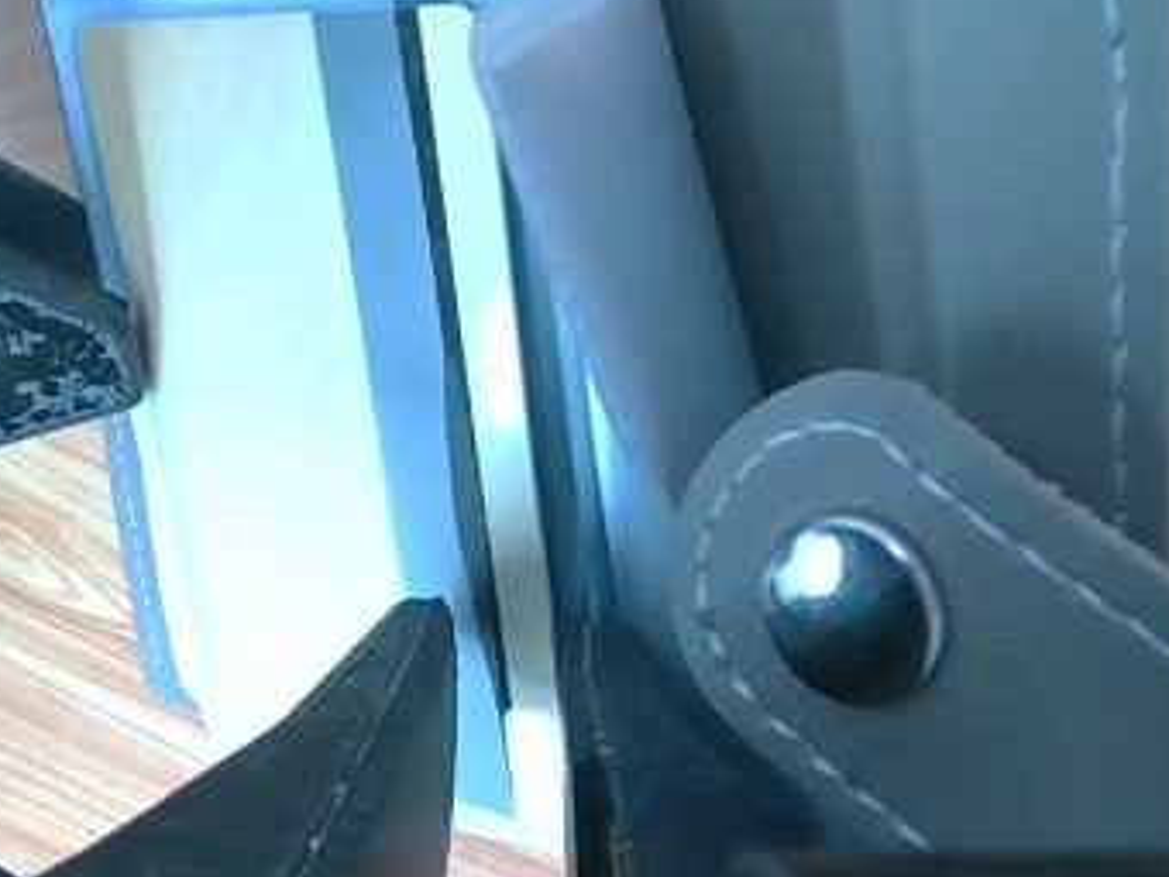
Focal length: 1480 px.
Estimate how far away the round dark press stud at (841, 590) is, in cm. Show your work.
Actual size ≈ 1.2 cm
Endpoints: (808, 523), (895, 698)
Size in the image = √((895 - 808)² + (698 - 523)²) = 195 px
Depth = focal length × actual size / size in the image = 1480 × 1.2 / 195 = 9.1 cm
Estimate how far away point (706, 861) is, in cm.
8.3
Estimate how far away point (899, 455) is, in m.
0.091
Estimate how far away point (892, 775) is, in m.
0.093
